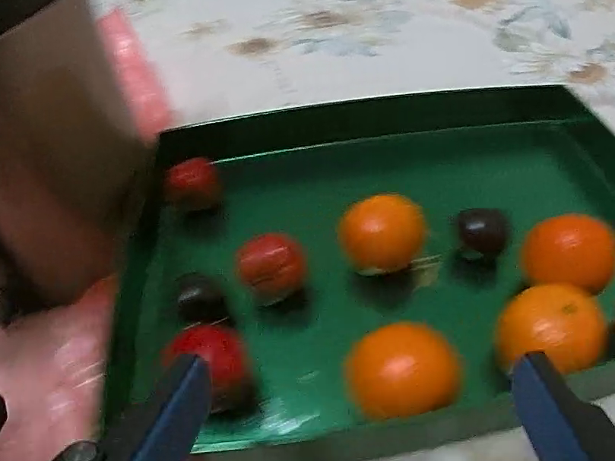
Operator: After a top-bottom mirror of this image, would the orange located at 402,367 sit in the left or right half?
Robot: Right.
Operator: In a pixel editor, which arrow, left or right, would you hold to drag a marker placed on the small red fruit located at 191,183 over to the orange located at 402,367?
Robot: Right.
